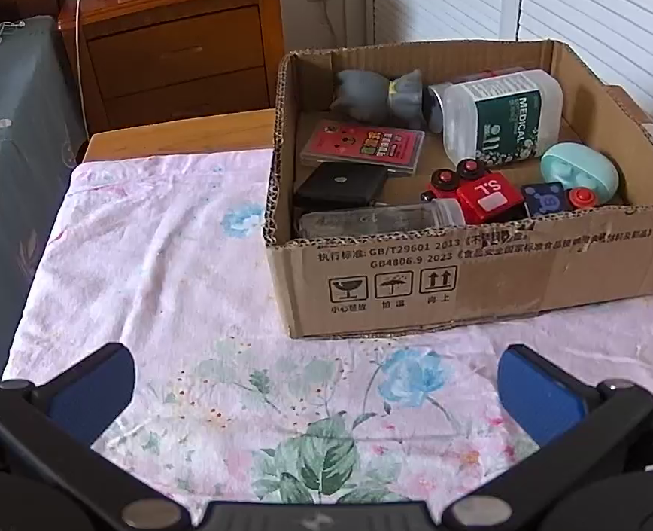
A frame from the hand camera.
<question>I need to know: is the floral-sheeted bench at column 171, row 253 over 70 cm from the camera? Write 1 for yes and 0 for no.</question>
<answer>0</answer>
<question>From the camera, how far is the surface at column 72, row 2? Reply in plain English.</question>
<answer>Maybe 103.3 cm.</answer>
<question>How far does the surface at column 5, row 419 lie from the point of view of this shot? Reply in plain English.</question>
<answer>The depth is 7.9 cm.</answer>
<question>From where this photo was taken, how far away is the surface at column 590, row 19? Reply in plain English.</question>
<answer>It's roughly 64.4 cm from the lens.</answer>
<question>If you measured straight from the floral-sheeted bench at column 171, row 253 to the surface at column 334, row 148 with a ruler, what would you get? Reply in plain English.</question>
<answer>Somewhere around 14.5 cm.</answer>
